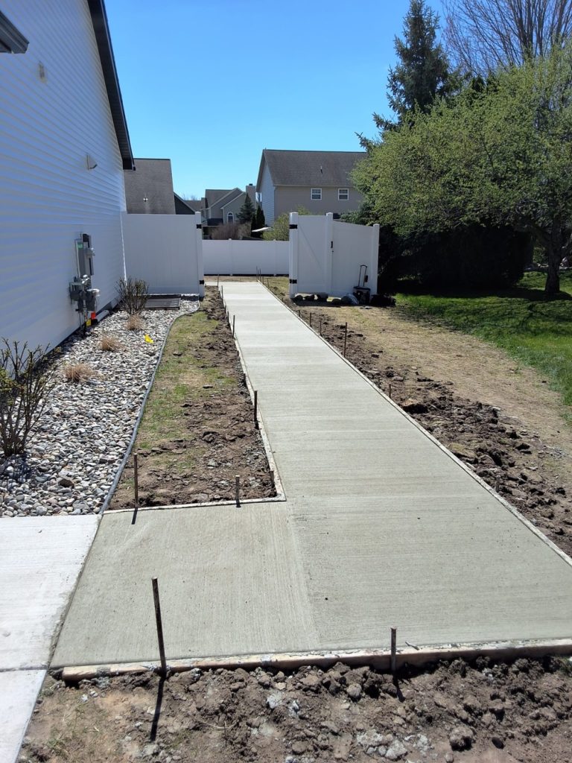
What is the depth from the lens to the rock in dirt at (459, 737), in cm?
229.7
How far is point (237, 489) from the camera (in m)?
4.109
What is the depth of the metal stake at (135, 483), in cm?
406.6
